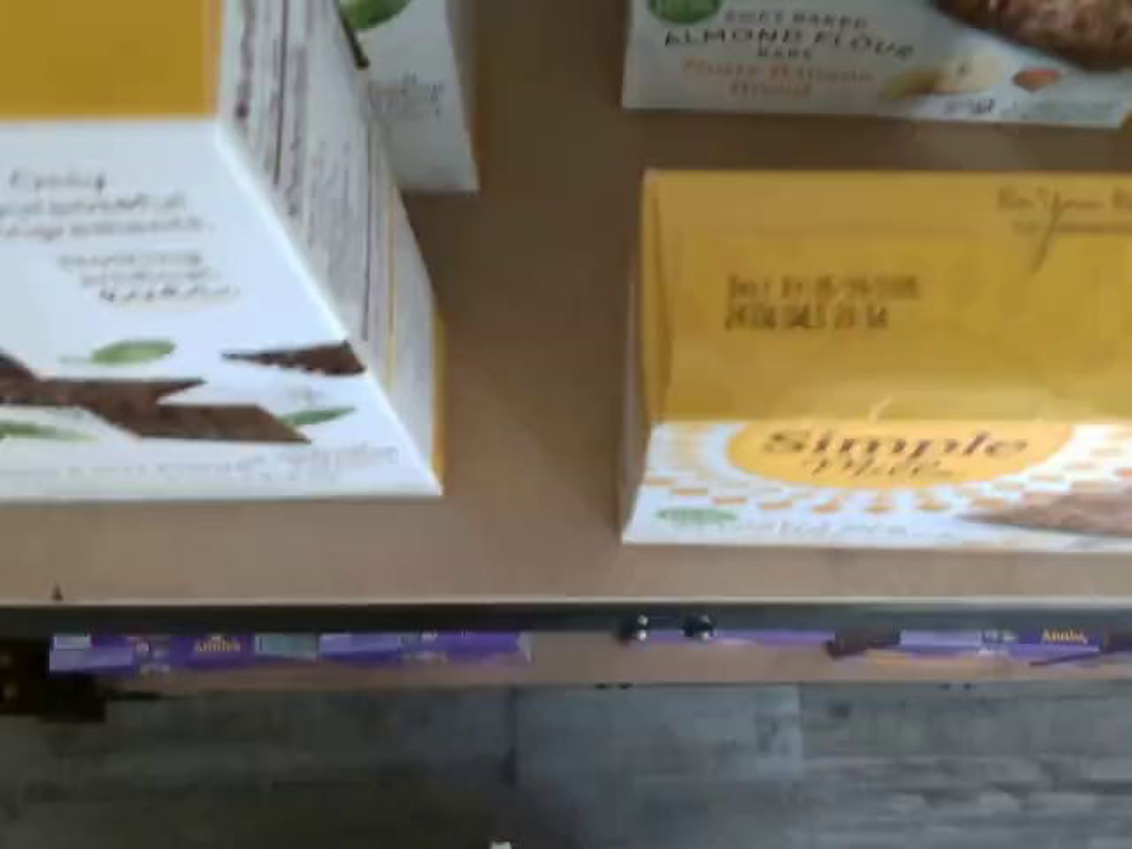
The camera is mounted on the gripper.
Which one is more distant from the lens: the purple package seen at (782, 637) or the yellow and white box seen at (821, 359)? As for the purple package seen at (782, 637) and the yellow and white box seen at (821, 359), the farther away is the purple package.
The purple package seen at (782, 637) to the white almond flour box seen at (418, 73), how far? A straight line from the purple package seen at (782, 637) to the white almond flour box seen at (418, 73) would be 22.6 inches long.
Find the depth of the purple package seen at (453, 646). In camera coordinates, the purple package seen at (453, 646) has a depth of 29.2 inches.
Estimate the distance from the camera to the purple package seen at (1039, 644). Relative to the camera, the purple package seen at (1039, 644) sits at a depth of 30.7 inches.
